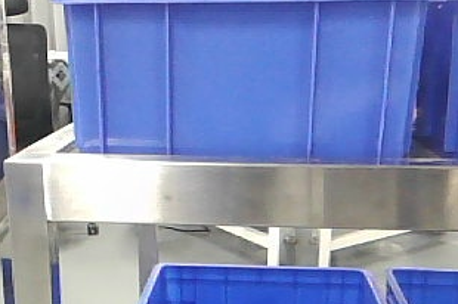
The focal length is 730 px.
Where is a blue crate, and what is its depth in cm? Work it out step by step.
Position in the image: (254, 74)
Edges: (73, 73), (417, 73)
Apparent size = 417 - 73 = 344 px
Actual size ~ 31.6 cm
Distance = focal length * actual size / apparent size = 730 * 31.6 / 344 = 67.1 cm
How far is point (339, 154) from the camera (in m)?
0.688
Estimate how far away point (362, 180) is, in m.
0.630
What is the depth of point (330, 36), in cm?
65.7
